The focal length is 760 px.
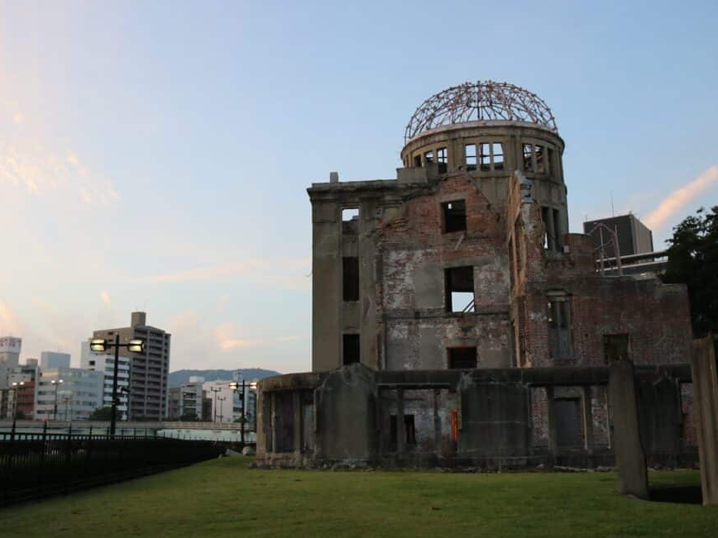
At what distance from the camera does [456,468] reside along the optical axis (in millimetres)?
19880

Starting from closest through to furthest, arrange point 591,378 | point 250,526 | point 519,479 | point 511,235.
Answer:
point 250,526
point 519,479
point 591,378
point 511,235

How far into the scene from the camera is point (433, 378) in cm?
2071

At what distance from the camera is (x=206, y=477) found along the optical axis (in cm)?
1911

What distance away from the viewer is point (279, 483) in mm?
16168

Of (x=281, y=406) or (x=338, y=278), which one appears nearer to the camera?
(x=281, y=406)

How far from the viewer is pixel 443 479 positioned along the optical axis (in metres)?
15.8

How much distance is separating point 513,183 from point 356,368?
15.6 m

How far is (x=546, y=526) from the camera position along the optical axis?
8.33m

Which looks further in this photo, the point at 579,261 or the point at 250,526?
the point at 579,261

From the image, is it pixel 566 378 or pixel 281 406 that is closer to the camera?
pixel 566 378

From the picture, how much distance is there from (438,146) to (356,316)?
12064mm

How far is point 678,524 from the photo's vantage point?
824cm

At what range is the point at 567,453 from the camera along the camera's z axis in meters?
19.5

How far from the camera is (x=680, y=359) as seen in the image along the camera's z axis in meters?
28.3

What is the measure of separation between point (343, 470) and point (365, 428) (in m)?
1.29

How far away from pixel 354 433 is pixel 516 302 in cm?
1313

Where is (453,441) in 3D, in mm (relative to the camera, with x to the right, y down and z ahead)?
(3988, 7275, 32033)

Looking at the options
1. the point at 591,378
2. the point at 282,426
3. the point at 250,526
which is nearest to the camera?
the point at 250,526

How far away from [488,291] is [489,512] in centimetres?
2673

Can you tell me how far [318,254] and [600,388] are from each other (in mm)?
17170

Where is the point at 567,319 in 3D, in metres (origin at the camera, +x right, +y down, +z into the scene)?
(8.50, 2.05, 31.00)

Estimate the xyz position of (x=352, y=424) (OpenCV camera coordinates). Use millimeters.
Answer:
(-171, 4317, 21147)
